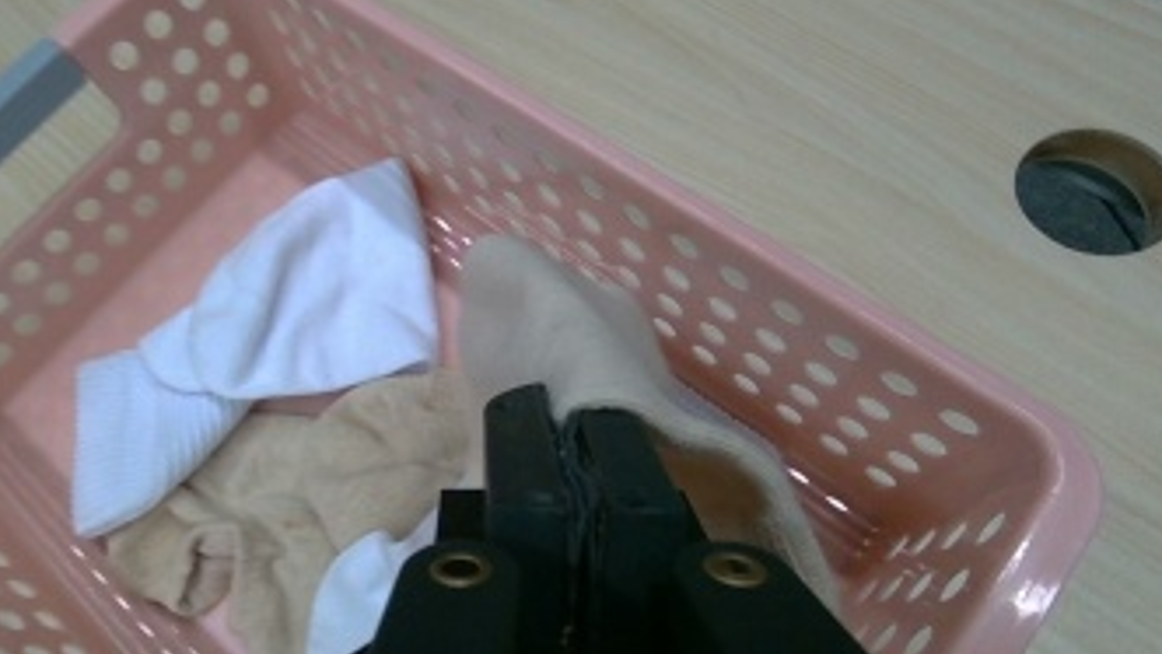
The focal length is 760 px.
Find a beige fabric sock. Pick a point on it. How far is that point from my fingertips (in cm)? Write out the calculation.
Where the fingertips would meet: at (545, 445), depth ≈ 11.2 cm
Beige fabric sock: at (309, 480), depth ≈ 24.3 cm
Forward = object depth − fingertip depth = 24.3 − 11.2 = 13.1 cm
Right of the fingertips ≈ -6.5 cm
Down from the fingertips ≈ 1.9 cm
Distance = √(forward² + right² + down²) = √(13.1² + (-6.5)² + 1.9²) = 14.7 cm
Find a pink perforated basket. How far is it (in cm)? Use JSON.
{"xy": [271, 85], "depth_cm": 29.1}
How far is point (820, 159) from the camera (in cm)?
27.3
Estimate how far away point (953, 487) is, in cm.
18.3
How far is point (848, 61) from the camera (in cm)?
28.3
